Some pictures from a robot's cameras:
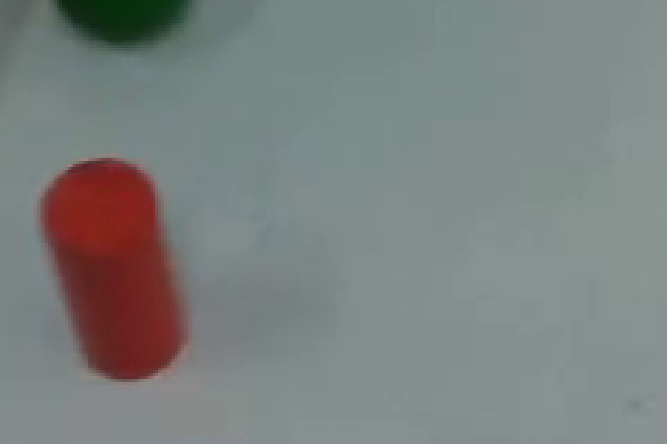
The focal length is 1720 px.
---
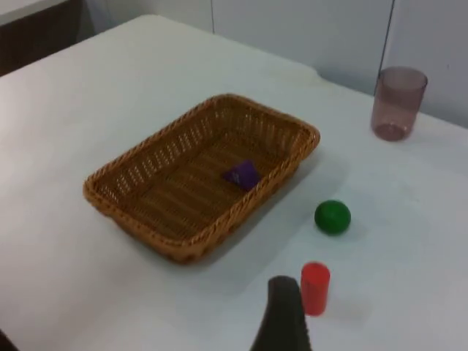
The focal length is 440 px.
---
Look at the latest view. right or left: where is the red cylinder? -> right
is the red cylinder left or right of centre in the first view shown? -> left
